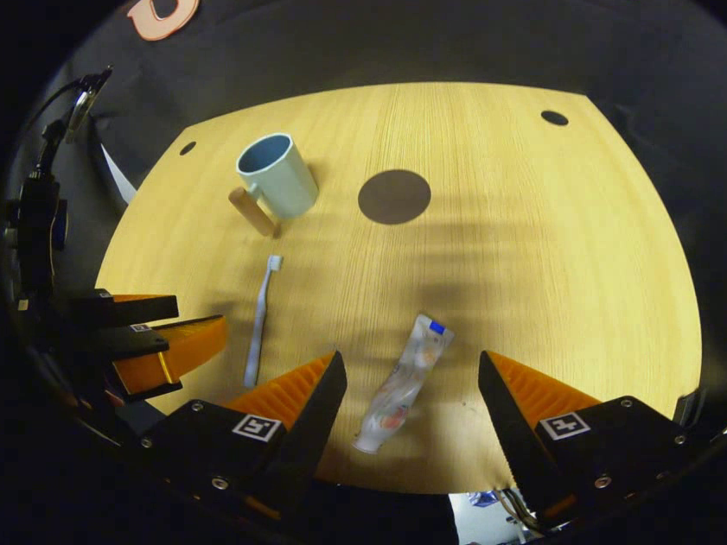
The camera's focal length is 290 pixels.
If tape were laid horizontally from the left edge of the picture, which would it reach only using more tape, the white toothpaste tube located at (411, 382) or the cup located at (272, 170)?
A: the white toothpaste tube
B: the cup
A

If a scanner moves across this frame left to right, which of the toothbrush located at (277, 258) or the white toothpaste tube located at (411, 382) gets scanned earlier?
A: the white toothpaste tube
B: the toothbrush
B

